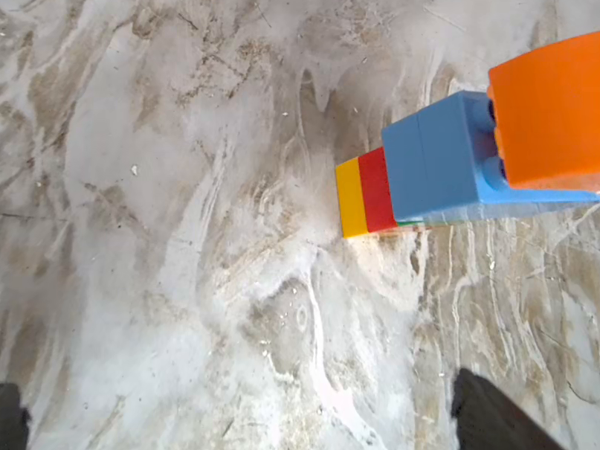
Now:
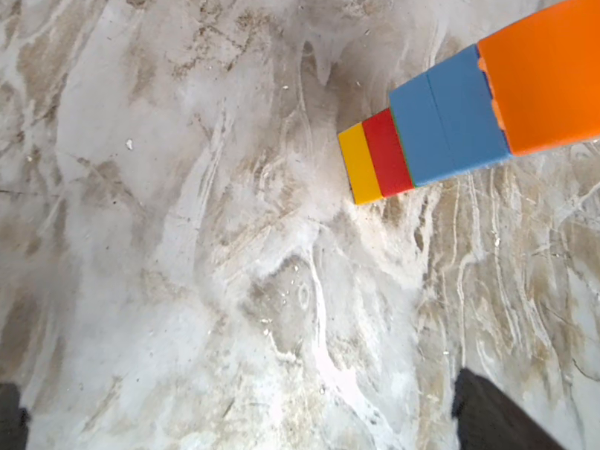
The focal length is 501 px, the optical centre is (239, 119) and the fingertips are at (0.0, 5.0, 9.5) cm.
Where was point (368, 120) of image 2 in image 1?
[364, 154]
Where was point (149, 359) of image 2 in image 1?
[151, 379]
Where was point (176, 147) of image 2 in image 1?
[179, 173]
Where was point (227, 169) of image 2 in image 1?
[228, 194]
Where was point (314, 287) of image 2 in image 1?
[312, 309]
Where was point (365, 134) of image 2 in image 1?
[359, 168]
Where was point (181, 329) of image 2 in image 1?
[182, 350]
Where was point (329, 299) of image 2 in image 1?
[327, 321]
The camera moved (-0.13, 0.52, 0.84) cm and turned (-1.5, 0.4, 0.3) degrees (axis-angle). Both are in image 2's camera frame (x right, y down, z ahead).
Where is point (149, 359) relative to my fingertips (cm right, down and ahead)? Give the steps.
Same point in image 1: (151, 379)
Lens distortion: small
Without the rotation = (151, 379) rotated by (1.5, -0.4, -0.3) degrees = (150, 363)
Parallax in y = 363 − 359 = 4 px, too small to triangulate
Depth by eye ≈ 17.9 cm
Right of the camera ≈ -3.2 cm
Down from the camera ≈ 8.0 cm
Offset = (right, down, depth) − fingertips = (-3.2, 8.0, 17.9) − (0.0, 5.0, 9.5) = (-3.2, 3.0, 8.4) cm
Would closing now pinch that exact spot? no
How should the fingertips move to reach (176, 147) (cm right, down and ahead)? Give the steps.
Same point in image 1: (179, 173)
Lens distortion: small, but non-square pixels can throw off triangulation
Depth by eye ≈ 20.3 cm
Right of the camera = (x − centre x) × depth / focal length = (176 − 239) × 20.3 / 501 = -2.6 cm
Down from the camera = (y − centre y) × depth / focal length = (147 − 119) × 20.3 / 501 = 1.1 cm
Offset = (right, down, depth) − fingertips = (-2.6, 1.1, 20.3) − (0.0, 5.0, 9.5) = (-2.6, -3.9, 10.8) cm
Would closing now pinch that exact spot? no
